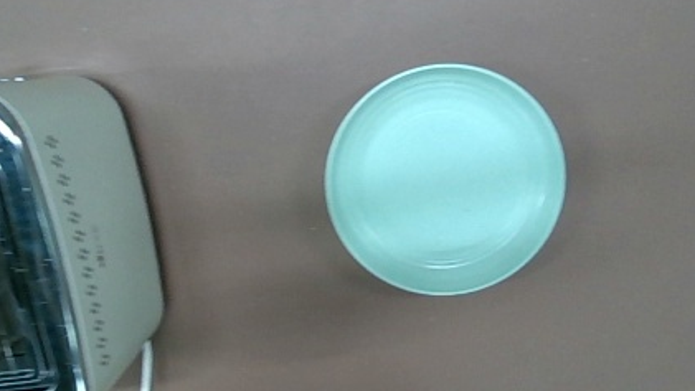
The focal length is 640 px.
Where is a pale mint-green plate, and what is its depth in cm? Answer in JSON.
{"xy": [446, 164], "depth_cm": 55.3}
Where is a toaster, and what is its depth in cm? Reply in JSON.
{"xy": [14, 172], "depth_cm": 39.4}
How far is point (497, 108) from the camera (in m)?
0.535
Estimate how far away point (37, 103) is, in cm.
42.9
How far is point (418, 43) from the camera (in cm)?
53.8
